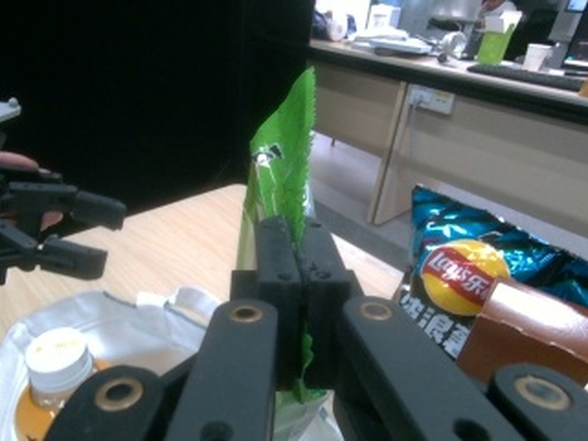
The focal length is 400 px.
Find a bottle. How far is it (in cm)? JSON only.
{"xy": [61, 362], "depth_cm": 20.0}
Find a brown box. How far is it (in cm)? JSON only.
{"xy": [533, 327], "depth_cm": 20.2}
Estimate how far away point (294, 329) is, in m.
0.08
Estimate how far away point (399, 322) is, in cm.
6.7
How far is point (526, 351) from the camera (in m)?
0.20
